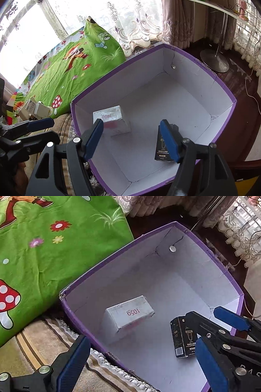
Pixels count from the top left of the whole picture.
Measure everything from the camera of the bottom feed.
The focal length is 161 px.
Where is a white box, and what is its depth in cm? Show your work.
Location: (130, 313)
Opposite edges: (125, 301), (134, 322)
Size in pixels = √((134 − 125)² + (322 − 301)²) = 23 px
True size ≈ 3.2 cm
Depth = focal length × true size / size in pixels = 161 × 3.2 / 23 = 22.4 cm
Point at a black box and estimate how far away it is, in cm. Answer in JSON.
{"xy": [183, 338], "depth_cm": 30.8}
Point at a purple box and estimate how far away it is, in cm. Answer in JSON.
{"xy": [227, 275], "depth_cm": 33.7}
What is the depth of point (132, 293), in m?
0.340
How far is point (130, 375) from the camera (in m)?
0.167
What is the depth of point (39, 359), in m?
0.116
